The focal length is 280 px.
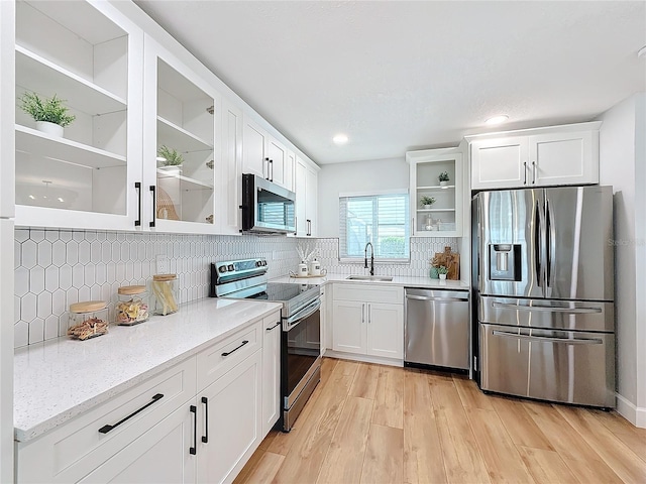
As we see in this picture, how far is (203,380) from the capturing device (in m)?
1.23

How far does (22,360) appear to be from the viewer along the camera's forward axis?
995 mm

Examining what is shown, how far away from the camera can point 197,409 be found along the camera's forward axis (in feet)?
3.88

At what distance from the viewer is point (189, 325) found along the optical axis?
4.71ft

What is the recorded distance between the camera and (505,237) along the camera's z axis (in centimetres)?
253

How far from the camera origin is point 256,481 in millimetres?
1599

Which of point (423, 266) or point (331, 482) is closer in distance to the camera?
point (331, 482)

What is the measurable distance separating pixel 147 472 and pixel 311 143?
9.78ft

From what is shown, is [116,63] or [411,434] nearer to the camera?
[116,63]

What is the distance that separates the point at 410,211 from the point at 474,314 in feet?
4.35

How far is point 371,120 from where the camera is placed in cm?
258

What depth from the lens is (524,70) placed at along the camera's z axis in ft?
5.97

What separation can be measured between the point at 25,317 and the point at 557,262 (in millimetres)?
3405

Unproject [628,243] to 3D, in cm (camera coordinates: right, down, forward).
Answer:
(239, 1, 222)

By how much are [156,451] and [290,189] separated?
2.45 meters

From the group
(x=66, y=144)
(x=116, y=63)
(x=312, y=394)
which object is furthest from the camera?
(x=312, y=394)

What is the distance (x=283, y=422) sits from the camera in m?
2.02

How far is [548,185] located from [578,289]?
97 centimetres

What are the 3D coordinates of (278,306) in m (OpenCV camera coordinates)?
(-0.30, 0.43, 1.92)

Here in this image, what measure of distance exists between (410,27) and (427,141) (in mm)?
1846

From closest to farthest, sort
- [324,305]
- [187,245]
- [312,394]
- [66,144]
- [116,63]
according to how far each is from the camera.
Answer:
[66,144]
[116,63]
[187,245]
[312,394]
[324,305]

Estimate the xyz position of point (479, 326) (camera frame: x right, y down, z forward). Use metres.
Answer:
(1.47, 0.79, 2.66)

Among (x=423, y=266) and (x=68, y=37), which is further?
(x=423, y=266)
